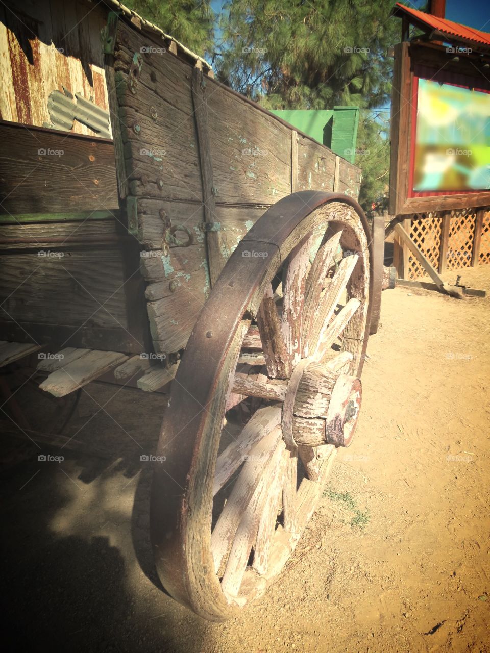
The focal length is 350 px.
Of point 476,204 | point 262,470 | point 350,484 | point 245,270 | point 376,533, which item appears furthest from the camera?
point 476,204

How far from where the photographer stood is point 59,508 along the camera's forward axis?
6.11ft

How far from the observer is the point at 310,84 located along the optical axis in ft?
27.4

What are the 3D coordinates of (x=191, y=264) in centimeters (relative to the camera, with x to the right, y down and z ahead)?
(-21, -24, 138)

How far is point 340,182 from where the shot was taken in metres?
3.43

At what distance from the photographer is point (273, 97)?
828cm

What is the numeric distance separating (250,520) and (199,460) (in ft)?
1.64

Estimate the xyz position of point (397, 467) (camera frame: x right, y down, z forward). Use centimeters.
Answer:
(91, 84, 209)

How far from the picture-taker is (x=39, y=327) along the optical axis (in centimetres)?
153

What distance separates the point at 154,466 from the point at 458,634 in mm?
1335

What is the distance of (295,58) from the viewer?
766 centimetres

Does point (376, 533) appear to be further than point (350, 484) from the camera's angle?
No

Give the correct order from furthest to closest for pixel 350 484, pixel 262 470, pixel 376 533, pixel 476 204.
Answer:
pixel 476 204
pixel 350 484
pixel 376 533
pixel 262 470

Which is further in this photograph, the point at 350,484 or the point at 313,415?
the point at 350,484

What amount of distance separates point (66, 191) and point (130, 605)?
208 cm

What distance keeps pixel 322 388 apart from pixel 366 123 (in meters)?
9.22

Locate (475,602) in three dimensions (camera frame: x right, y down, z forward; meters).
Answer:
(0.90, 1.08, 1.37)

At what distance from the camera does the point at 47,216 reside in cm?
136

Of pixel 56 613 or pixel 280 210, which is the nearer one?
pixel 280 210

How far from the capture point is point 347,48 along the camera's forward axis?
7.28 meters

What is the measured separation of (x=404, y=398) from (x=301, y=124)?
5282mm

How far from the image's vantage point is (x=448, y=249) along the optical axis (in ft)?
21.7

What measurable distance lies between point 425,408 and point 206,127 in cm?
237
